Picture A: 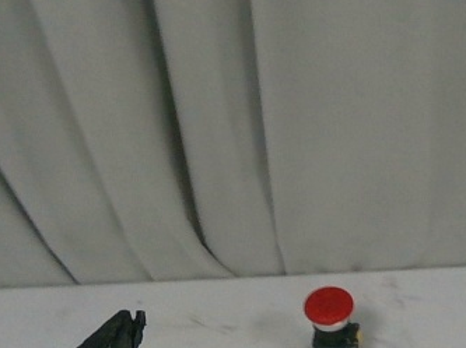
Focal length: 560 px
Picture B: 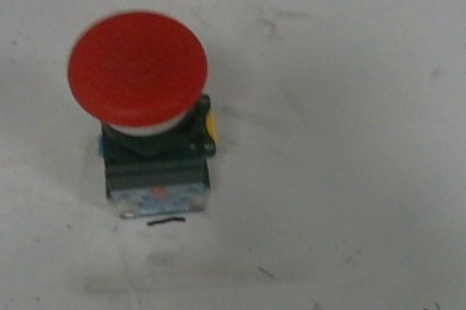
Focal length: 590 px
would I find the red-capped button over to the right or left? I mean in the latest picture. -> left
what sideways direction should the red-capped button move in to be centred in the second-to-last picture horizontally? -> left
